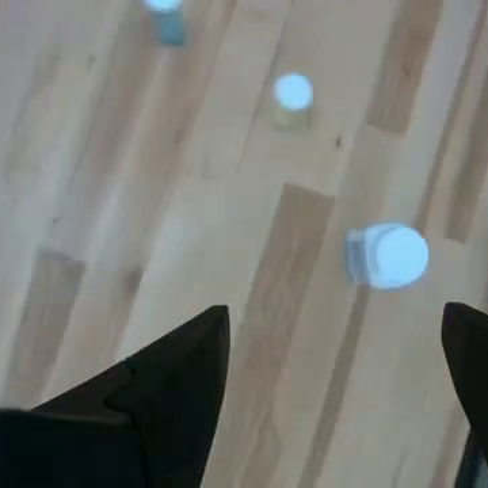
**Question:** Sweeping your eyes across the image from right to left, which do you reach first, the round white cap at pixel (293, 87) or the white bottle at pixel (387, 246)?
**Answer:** the white bottle

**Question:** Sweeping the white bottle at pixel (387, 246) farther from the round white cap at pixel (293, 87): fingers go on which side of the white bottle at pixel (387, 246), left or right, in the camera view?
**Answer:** left

